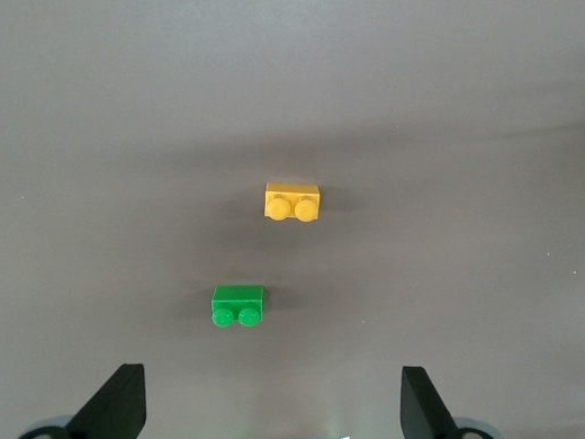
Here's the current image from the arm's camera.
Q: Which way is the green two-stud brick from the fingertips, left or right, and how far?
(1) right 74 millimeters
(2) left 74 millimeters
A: (2) left 74 millimeters
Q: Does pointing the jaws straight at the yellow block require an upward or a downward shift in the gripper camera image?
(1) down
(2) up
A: (2) up
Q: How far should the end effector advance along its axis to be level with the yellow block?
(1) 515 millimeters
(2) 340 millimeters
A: (2) 340 millimeters
